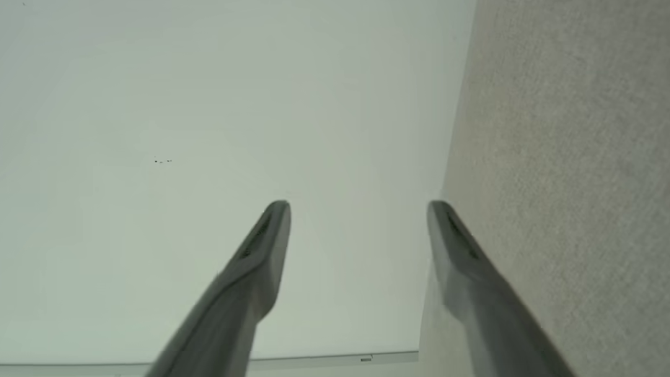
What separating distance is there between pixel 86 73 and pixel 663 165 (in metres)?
0.76

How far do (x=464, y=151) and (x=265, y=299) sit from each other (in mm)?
333

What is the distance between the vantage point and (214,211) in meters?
0.78

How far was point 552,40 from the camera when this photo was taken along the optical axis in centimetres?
20.7

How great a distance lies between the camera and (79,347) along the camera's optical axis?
3.581 feet

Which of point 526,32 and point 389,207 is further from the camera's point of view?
point 389,207

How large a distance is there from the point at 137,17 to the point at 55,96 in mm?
229

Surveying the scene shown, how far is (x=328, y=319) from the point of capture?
3.314 feet

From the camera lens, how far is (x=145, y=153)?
701 millimetres

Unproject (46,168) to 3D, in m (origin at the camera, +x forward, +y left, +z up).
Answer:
(0.727, 0.585, 0.040)

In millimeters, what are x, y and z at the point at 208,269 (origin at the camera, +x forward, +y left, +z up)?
(885, 312, -200)

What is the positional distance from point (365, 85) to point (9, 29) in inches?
23.04

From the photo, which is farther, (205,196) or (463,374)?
(205,196)

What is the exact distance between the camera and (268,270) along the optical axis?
0.300 ft

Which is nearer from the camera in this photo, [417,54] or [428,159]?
[417,54]

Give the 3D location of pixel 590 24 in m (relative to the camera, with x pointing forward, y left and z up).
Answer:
(0.174, -0.133, 0.086)

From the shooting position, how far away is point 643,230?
0.479 ft

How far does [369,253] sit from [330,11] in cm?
53.7

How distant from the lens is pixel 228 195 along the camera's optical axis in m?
0.76

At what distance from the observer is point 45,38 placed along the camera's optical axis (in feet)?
1.90

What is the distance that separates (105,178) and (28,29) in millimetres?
288

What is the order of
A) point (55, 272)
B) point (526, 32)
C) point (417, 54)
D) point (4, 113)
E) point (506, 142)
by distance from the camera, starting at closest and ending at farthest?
point (526, 32) → point (506, 142) → point (417, 54) → point (4, 113) → point (55, 272)

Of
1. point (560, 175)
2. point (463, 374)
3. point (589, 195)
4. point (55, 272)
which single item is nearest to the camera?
point (589, 195)
